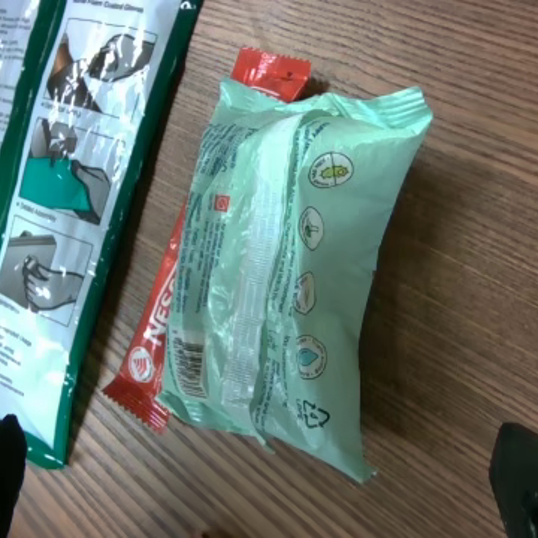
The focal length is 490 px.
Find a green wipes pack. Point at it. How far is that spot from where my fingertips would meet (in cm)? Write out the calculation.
Where the fingertips would meet: at (257, 446), depth ~ 9.5 cm
Green wipes pack: at (284, 269), depth ~ 14.2 cm
Ahead = object depth - fingertip depth = 14.2 - 9.5 = 4.7 cm
Right of the fingertips ~ 0.8 cm
Down from the fingertips ~ -3.4 cm
Straight-line distance = sqrt(ahead**2 + right**2 + down**2) = sqrt(4.7**2 + 0.8**2 + (-3.4)**2) = 5.9 cm
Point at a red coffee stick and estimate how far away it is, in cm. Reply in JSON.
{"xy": [148, 353], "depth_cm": 19.3}
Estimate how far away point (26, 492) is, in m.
0.235
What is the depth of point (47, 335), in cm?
21.8
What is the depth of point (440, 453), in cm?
15.6
